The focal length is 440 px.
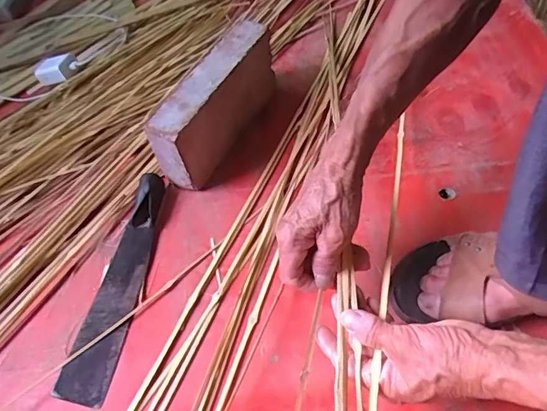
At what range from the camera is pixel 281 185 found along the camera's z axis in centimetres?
57.8

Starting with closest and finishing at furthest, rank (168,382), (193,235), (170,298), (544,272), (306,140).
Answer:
(544,272) → (168,382) → (170,298) → (193,235) → (306,140)

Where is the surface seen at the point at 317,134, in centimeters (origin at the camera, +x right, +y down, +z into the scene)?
(6.3, -10.1, 62.3)

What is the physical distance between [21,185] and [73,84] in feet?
0.669

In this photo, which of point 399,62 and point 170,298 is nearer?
point 399,62

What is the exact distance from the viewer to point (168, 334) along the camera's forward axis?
0.484 meters

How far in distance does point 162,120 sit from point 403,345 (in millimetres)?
361

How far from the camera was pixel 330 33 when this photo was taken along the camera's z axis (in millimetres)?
760

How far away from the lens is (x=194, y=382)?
0.453 metres

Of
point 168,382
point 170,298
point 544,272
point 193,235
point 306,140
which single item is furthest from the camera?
point 306,140

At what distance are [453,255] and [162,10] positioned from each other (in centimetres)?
67.8

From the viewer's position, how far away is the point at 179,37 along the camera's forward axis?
756 millimetres

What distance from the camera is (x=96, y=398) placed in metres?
0.451

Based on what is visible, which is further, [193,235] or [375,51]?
[193,235]

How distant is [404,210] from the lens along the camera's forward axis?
547 millimetres

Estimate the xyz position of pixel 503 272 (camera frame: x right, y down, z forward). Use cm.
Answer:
(21.3, 6.2, 40.6)

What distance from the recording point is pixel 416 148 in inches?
23.68

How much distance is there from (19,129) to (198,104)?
0.317 metres

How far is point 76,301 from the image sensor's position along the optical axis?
0.517 metres

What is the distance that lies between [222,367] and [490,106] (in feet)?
1.664

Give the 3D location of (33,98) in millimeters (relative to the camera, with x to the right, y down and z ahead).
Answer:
(-401, -179, 735)

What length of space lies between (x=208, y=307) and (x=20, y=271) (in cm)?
24.6

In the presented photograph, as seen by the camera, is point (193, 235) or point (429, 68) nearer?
point (429, 68)
